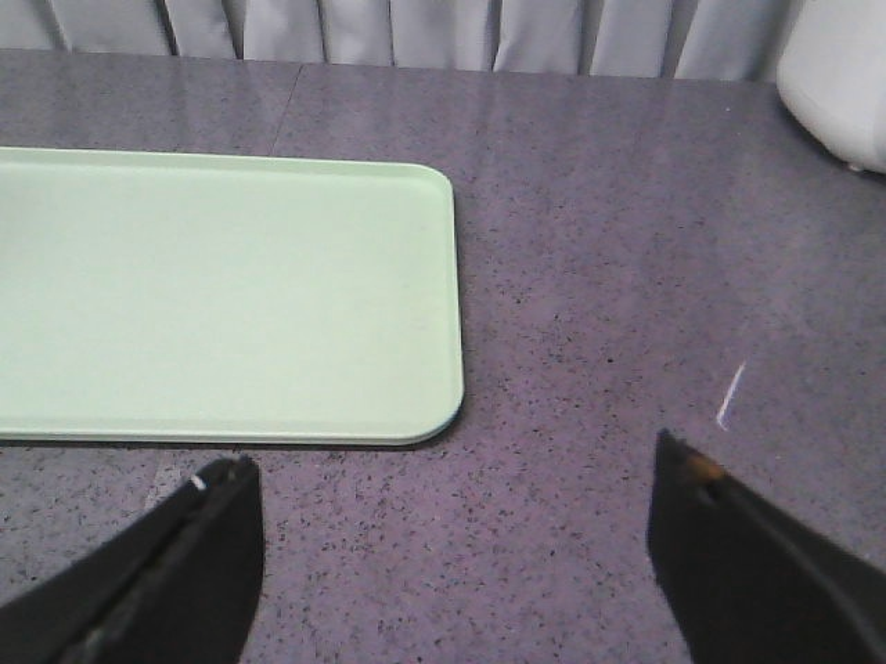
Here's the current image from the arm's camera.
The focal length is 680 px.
**left/right distance from the fingertips to the tray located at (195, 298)**
left 151 mm

**How far is the tray beyond where the jaws currently end, along the gripper axis?**
290 mm

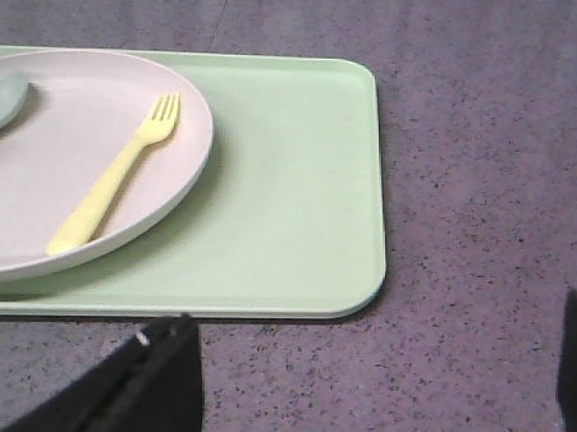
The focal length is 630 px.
**left/right distance from the fingertips to the fork**
left 174 mm

**How far is the fork beyond where the jaws currently end, along the gripper axis?**
241 mm

